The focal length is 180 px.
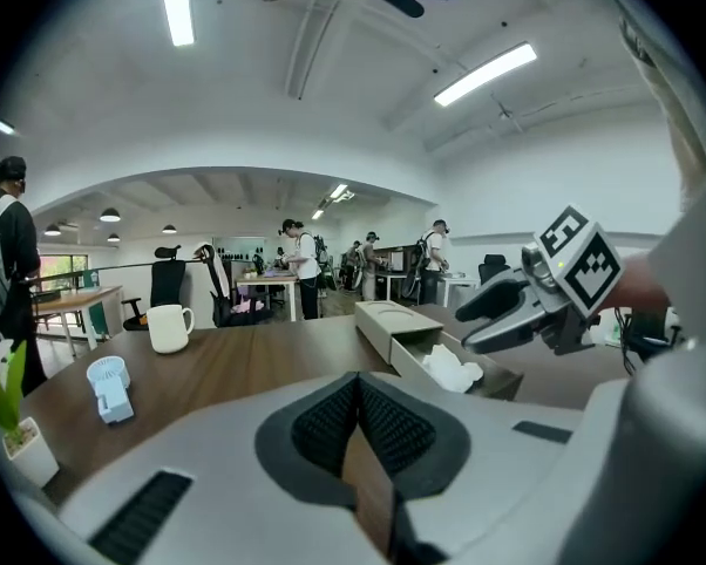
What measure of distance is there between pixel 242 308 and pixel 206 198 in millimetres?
5276

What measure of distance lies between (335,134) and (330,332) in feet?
9.455

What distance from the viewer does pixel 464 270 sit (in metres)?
3.047

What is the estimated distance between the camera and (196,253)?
1.308 meters

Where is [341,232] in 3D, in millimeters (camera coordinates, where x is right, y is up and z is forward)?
(-399, 1779, 6170)

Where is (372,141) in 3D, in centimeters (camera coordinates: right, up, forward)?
(29.9, 227.8, 240.7)

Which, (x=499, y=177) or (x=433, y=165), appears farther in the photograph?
(x=433, y=165)

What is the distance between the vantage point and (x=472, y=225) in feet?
8.919

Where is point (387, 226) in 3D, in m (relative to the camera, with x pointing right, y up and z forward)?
(0.992, 1.614, 4.927)

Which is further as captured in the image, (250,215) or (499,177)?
(250,215)

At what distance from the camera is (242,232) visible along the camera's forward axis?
16.408 ft

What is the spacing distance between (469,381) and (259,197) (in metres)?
6.038

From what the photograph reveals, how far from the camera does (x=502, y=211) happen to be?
2.193 m

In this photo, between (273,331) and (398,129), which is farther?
(398,129)

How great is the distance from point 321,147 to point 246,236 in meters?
4.181

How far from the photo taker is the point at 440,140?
99.22 inches

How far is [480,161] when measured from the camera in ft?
7.593

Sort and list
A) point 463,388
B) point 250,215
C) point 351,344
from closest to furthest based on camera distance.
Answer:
point 463,388, point 351,344, point 250,215

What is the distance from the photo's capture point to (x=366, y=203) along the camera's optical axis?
541.0 centimetres

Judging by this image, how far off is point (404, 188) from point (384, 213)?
89.41 inches

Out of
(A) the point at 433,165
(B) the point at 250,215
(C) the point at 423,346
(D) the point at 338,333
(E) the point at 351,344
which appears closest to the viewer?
(C) the point at 423,346

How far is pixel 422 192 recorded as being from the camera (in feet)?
9.634

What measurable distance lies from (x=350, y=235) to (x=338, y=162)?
152.95 inches
